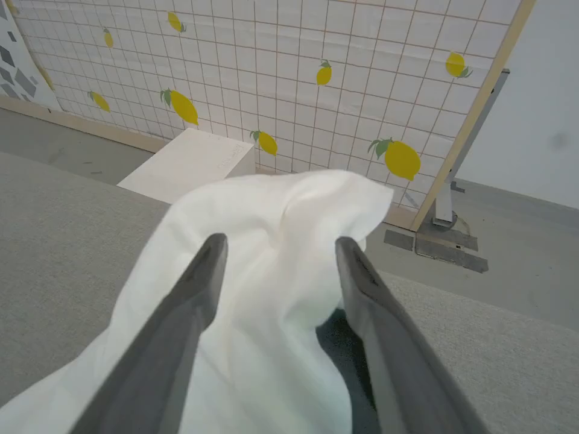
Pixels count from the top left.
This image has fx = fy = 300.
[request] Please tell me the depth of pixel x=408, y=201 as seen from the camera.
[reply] About 71.6 cm.
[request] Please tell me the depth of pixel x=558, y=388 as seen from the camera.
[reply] About 22.0 cm.
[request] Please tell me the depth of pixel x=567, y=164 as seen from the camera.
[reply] About 69.4 cm.
